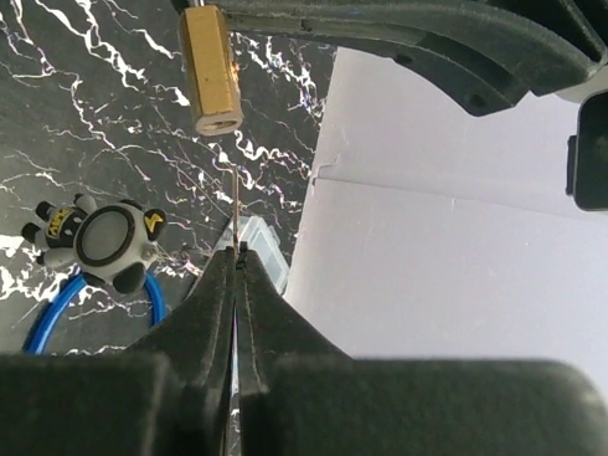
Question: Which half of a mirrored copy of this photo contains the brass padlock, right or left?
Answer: Right

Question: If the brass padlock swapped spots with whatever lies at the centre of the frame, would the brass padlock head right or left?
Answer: Right

